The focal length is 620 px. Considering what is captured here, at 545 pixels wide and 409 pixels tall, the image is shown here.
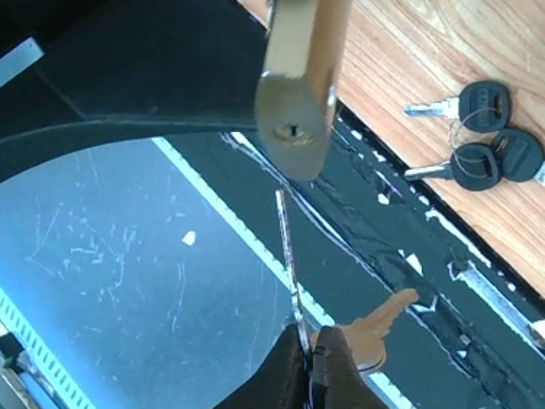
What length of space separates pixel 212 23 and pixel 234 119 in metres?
0.033

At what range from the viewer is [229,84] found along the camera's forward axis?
0.185 m

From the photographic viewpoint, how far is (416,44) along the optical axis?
0.344 m

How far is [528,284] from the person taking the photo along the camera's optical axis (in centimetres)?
33.7

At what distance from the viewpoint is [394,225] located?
382mm

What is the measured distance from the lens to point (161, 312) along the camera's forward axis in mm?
557

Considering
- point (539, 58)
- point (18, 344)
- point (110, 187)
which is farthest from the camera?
point (18, 344)

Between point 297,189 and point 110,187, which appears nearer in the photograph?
point 297,189

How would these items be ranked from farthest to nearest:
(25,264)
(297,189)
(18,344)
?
(18,344)
(25,264)
(297,189)

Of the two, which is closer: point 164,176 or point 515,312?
point 515,312

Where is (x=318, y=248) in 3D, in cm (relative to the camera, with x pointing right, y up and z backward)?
(3.2, -3.0, -42.2)

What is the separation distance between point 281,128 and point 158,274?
419mm

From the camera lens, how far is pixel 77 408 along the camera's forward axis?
2.312 ft

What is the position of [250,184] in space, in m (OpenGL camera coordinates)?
(-0.014, 0.013, -0.448)

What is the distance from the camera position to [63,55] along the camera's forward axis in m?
0.197

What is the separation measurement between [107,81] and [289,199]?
246 mm

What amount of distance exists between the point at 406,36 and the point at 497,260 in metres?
0.136

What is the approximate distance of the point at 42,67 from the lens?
19.7 centimetres

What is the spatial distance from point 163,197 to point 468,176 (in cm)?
26.6

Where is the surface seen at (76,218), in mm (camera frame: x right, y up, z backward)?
(-180, -14, -604)

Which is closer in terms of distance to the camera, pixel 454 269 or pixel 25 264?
pixel 454 269

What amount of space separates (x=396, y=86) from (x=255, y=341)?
234 millimetres

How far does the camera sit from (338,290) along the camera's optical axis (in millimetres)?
420
